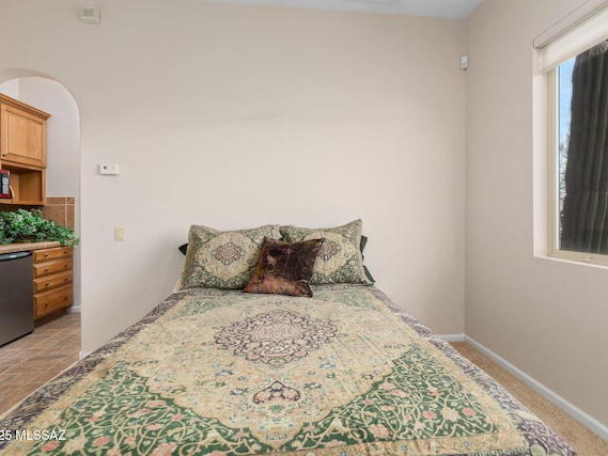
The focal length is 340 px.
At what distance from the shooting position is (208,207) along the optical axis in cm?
275

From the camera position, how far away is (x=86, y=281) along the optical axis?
8.86 feet

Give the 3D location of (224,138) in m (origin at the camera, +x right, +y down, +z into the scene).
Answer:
(-0.63, -0.72, 2.76)

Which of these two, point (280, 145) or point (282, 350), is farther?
point (280, 145)

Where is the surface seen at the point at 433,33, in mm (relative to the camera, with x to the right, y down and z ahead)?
(1107, -1661, 2881)

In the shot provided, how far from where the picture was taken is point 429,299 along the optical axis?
2.94 m

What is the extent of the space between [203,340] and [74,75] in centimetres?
247

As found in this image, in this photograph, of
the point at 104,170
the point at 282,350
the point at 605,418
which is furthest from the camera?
the point at 104,170

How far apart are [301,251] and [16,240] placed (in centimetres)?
331

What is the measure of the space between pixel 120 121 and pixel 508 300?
3205mm

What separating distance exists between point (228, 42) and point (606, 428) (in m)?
3.44

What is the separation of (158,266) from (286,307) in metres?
1.44

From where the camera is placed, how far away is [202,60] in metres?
2.73

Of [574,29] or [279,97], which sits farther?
[279,97]

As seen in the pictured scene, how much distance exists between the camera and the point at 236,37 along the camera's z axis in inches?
108

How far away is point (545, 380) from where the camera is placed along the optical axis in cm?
206

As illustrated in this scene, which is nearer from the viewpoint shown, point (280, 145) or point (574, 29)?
point (574, 29)

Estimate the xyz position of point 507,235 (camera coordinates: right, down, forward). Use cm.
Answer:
(148, 5, 243)

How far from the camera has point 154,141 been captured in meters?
2.72

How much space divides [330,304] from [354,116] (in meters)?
1.71

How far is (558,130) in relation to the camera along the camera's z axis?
6.97 ft

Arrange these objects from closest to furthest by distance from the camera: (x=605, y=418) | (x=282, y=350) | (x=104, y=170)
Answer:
(x=282, y=350), (x=605, y=418), (x=104, y=170)

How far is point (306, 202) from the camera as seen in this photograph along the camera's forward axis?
9.22 ft
